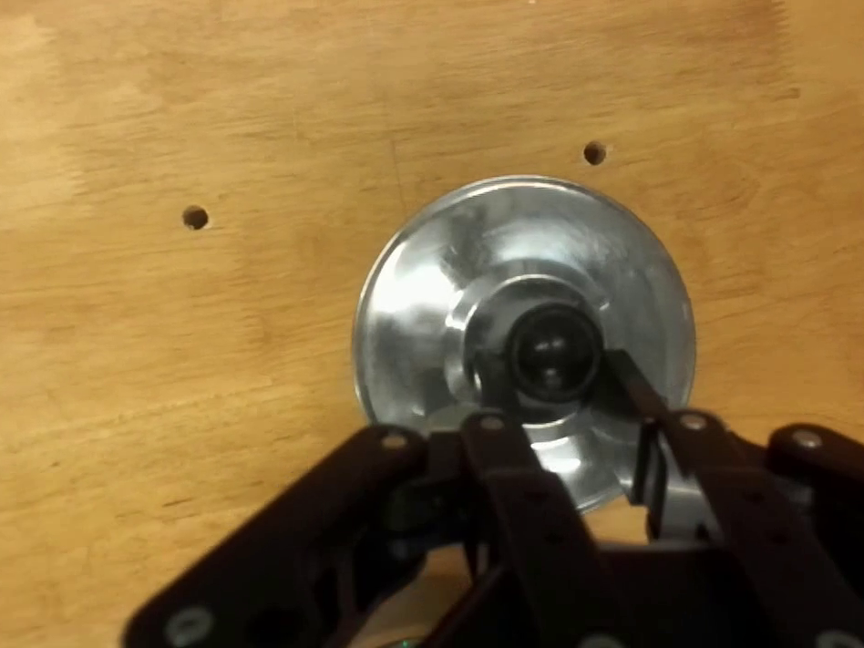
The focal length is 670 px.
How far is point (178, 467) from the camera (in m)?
0.262
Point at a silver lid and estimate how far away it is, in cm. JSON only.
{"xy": [522, 241], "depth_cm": 18.7}
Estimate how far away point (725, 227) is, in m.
0.276
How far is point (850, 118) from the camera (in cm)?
27.8
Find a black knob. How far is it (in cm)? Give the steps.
Location: (554, 336)
Edge pixels: (547, 304), (563, 401)
Size in pixels = √((563 - 547)² + (401 - 304)²) = 98 px
Actual size ≈ 2.5 cm
Depth = focal length × actual size / size in pixels = 670 × 2.5 / 98 = 17.1 cm
